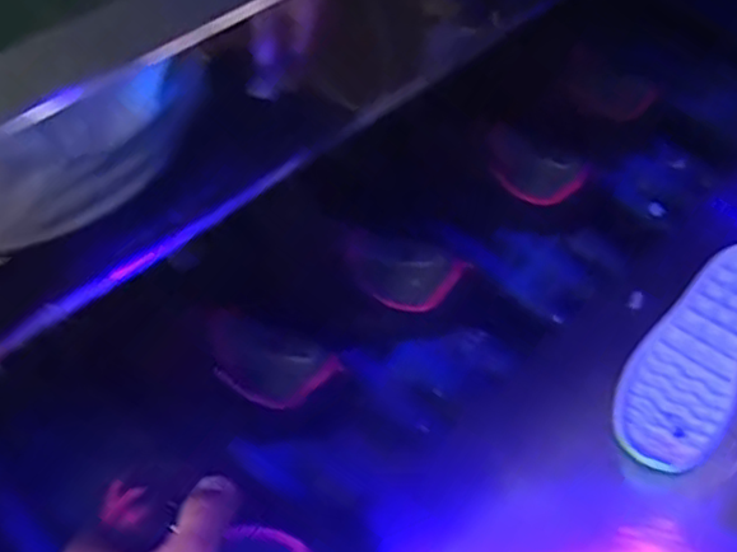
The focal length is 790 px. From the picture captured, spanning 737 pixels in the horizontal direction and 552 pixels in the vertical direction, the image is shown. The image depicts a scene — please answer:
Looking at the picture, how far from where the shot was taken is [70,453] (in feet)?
2.070

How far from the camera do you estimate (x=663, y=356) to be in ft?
1.832

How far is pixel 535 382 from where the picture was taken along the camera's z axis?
0.644 metres

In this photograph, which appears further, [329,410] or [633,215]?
[633,215]

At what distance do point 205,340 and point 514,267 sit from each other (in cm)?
26.3

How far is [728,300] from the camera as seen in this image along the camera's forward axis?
0.575 metres

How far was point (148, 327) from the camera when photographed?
2.066ft

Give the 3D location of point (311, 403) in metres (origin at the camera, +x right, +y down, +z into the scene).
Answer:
(-0.038, 0.095, 0.621)

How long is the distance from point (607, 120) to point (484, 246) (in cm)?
17.1

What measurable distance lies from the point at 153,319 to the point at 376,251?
165 millimetres

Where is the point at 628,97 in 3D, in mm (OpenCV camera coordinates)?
(249, -173, 722)

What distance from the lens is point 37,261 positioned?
0.941m

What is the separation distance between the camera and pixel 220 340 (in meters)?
0.608

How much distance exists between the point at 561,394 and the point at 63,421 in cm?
36.9

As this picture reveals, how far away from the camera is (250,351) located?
0.606 m

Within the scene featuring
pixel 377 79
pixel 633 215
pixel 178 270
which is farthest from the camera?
pixel 377 79

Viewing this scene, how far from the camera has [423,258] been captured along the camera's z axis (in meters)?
0.616

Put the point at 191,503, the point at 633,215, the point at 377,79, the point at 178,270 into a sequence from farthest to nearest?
1. the point at 377,79
2. the point at 633,215
3. the point at 178,270
4. the point at 191,503

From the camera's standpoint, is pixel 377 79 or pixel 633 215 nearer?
pixel 633 215

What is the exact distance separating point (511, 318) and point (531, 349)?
0.031 metres

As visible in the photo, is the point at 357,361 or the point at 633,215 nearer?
the point at 357,361

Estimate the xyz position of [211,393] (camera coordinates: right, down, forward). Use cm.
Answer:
(-10.8, 8.6, 62.9)

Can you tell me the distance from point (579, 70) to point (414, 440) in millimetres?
369
